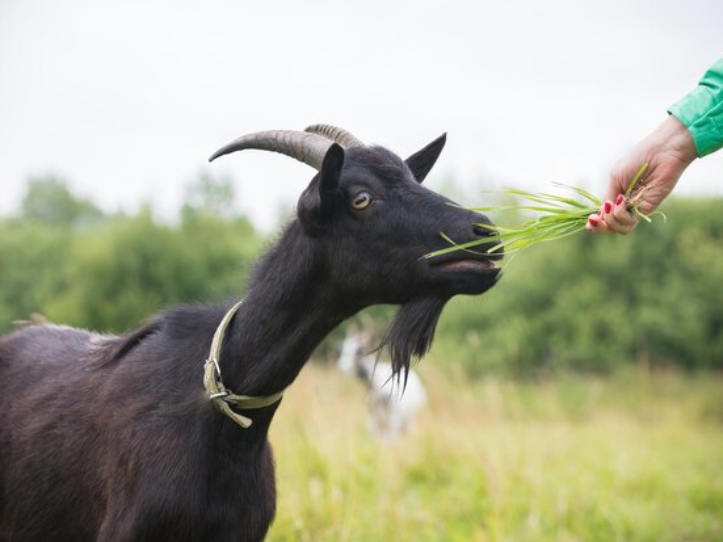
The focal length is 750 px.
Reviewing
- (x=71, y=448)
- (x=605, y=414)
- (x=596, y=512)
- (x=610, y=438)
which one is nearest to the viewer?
(x=71, y=448)

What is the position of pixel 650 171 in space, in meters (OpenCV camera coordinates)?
(1.05, -0.36, 2.74)

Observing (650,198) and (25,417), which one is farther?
(25,417)

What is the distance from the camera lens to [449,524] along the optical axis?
626 centimetres

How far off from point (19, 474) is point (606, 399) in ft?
53.3

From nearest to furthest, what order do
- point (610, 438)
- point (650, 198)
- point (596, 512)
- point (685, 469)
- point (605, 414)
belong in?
point (650, 198)
point (596, 512)
point (685, 469)
point (610, 438)
point (605, 414)

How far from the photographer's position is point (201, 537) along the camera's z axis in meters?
2.85

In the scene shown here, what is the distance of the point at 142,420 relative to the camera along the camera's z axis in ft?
9.97

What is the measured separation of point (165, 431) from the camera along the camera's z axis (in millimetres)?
2967

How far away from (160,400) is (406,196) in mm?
1297

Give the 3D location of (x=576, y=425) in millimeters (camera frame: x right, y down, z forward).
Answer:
(3958, 2848, 13883)

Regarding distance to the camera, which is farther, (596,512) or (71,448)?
(596,512)

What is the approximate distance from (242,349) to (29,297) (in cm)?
2691

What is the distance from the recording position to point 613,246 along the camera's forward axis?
2063 centimetres

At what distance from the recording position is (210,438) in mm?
2945

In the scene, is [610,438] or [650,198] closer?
[650,198]

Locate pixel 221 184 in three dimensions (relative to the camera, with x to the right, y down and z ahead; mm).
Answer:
(-6749, -4163, 36135)

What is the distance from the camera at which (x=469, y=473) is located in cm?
749

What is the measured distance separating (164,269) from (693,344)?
48.0 ft

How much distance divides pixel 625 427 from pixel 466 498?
25.6 feet

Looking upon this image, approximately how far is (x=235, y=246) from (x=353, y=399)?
50.5 feet

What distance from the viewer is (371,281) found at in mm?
2899

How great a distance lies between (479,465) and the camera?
24.0ft
